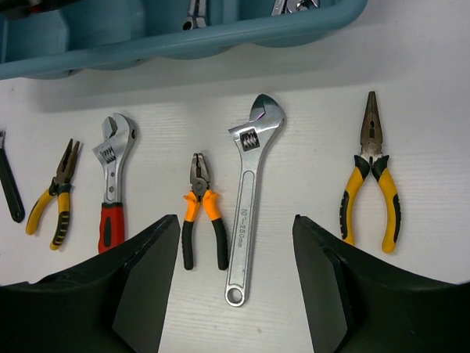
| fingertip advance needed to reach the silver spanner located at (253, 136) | 7.4 inches. |
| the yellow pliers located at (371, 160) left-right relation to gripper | Right. |
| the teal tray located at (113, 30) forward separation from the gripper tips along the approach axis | 14.1 inches. |
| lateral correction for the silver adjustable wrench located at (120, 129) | Left 6.1 inches. |
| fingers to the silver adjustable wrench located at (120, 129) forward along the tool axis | 9.4 inches. |
